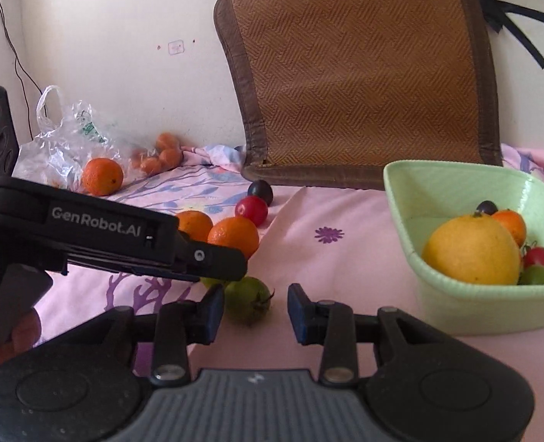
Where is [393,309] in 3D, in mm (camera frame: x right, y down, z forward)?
(42, 30, 89)

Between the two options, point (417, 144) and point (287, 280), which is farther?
point (417, 144)

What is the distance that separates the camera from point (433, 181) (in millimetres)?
232

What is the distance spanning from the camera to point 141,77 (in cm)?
45.8

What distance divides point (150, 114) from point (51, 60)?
39.7cm

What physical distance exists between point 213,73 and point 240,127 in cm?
10.4

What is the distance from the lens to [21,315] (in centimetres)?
9.3

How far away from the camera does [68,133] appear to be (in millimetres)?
429

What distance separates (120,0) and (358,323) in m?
0.63

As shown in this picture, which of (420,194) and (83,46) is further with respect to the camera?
(83,46)

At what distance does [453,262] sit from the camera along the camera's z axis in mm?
121

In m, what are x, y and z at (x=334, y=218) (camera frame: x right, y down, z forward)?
(0.058, -0.003, 0.262)

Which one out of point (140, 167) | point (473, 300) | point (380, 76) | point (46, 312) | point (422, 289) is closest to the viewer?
point (473, 300)

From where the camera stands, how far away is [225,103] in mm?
441

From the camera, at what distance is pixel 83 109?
0.44 meters

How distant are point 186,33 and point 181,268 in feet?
1.44

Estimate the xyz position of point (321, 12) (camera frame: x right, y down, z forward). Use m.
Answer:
(0.070, -0.277, 0.304)

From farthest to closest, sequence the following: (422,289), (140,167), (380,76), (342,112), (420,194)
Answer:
(140,167) > (342,112) > (380,76) > (420,194) > (422,289)

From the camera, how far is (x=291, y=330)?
0.16m

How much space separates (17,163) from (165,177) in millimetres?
324

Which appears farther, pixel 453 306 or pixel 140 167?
pixel 140 167

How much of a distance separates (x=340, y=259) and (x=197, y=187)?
9.37 inches

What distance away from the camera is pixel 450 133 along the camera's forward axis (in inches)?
12.67
